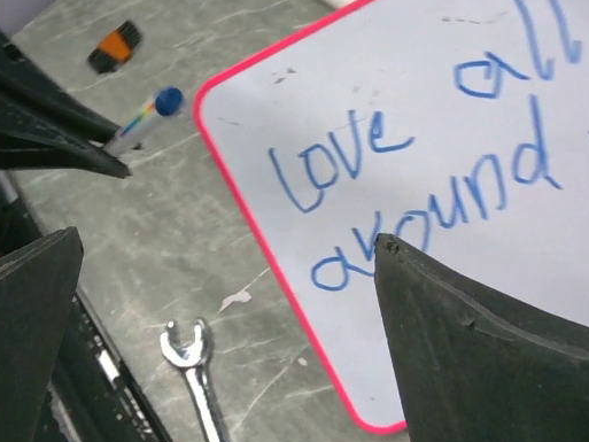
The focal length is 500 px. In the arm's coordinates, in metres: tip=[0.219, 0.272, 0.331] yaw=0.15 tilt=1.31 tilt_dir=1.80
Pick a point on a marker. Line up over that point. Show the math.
Marker: at (121, 144)
Where the gripper would land: (333, 339)
Error right in the image: about -0.072 m
Error up in the image: about 0.073 m
Image right, in the arm's axes = (cos(yaw), sin(yaw)) = (cos(0.15), sin(0.15)) = (0.989, 0.149)
Image up, in the arm's axes = (-sin(yaw), cos(yaw)) = (-0.149, 0.989)
Move = error right * image right + error up * image up = -0.072 * (0.989, 0.149) + 0.073 * (-0.149, 0.989) = (-0.082, 0.061) m
Goal = tip + move = (0.219, 0.272) + (-0.082, 0.061) = (0.137, 0.333) m
Distance to move = sqrt((-0.082)^2 + 0.061^2) = 0.102 m
Lined up to begin with (within 0.02 m)? 0.102 >= 0.02, so no
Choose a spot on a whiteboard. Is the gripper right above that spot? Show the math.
Whiteboard: at (482, 118)
Where the gripper would land: (333, 339)
Error right in the image: about 0.121 m
Error up in the image: about 0.135 m
Image right, in the arm's axes = (cos(yaw), sin(yaw)) = (cos(0.15), sin(0.15)) = (0.989, 0.149)
Image up, in the arm's axes = (-sin(yaw), cos(yaw)) = (-0.149, 0.989)
Move = error right * image right + error up * image up = 0.121 * (0.989, 0.149) + 0.135 * (-0.149, 0.989) = (0.100, 0.152) m
Goal = tip + move = (0.219, 0.272) + (0.100, 0.152) = (0.319, 0.424) m
Distance to move = sqrt(0.100^2 + 0.152^2) = 0.182 m
Lined up (within 0.02 m)? 0.182 >= 0.02, so no
